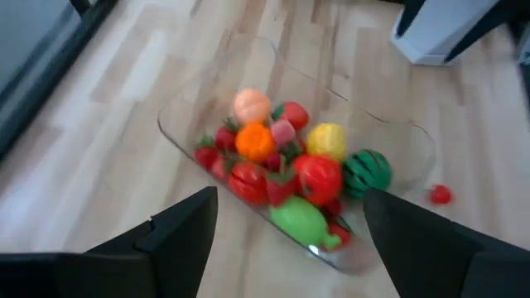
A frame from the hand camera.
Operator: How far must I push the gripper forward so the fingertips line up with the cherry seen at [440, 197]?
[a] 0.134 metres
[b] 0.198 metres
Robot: b
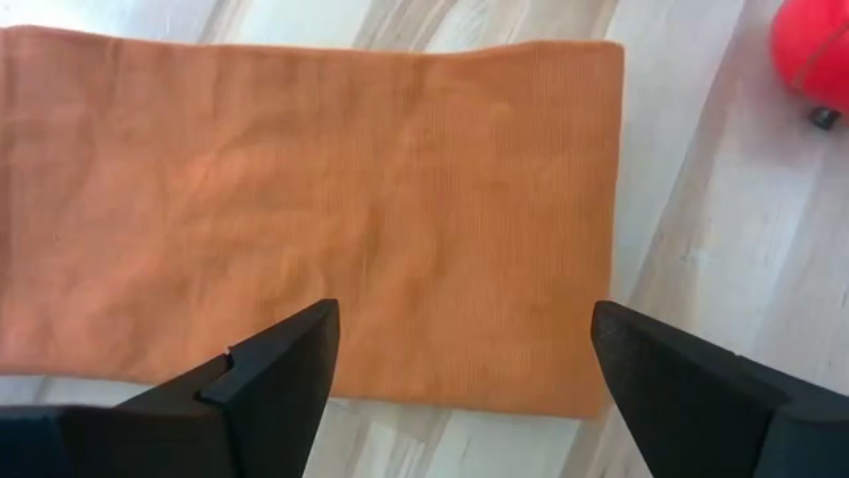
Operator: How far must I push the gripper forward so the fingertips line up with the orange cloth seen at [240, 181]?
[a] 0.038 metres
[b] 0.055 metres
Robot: b
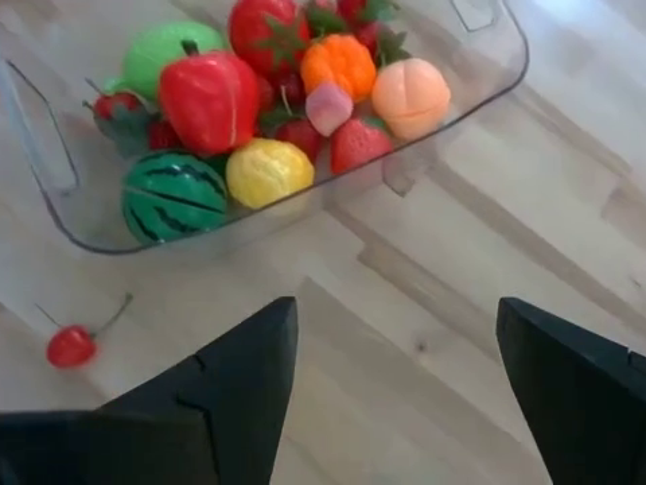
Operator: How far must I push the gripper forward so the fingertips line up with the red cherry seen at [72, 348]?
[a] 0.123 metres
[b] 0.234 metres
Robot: a
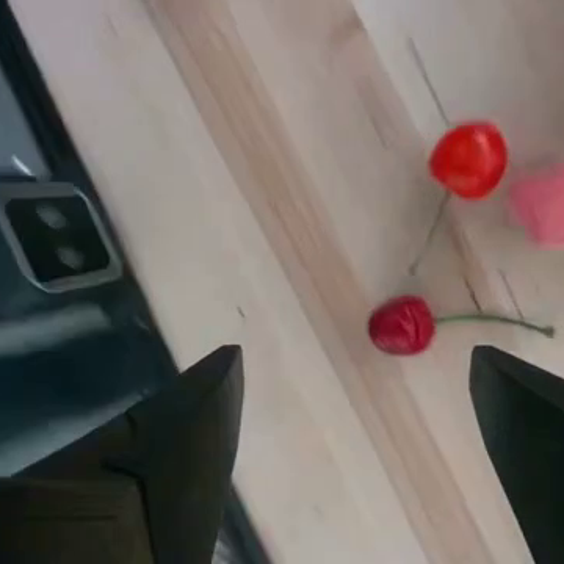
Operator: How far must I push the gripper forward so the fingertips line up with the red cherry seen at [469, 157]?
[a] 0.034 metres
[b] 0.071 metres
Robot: b
